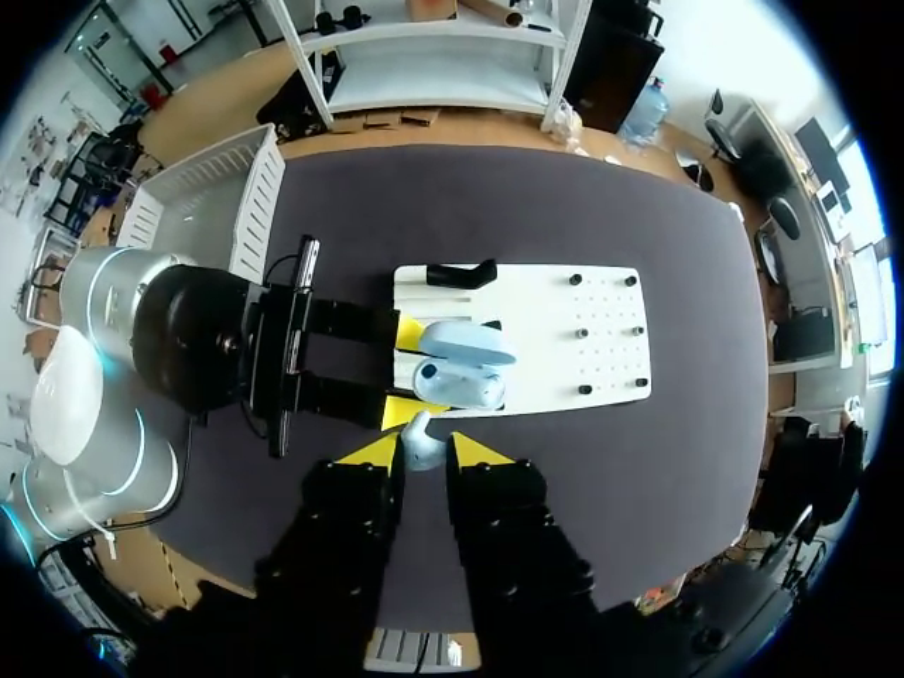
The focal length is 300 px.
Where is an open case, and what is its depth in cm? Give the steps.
Pixel: (461, 383)
Edge pixels: (456, 406), (470, 322)
Size in pixels = √((470 − 456)² + (406 − 322)²) = 85 px
True size ≈ 4.2 cm
Depth = focal length × true size / size in pixels = 300 × 4.2 / 85 = 14.8 cm
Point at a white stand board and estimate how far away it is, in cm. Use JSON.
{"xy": [601, 339], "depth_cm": 29.6}
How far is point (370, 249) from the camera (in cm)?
32.9
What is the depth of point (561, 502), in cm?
27.3
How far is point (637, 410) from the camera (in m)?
0.286
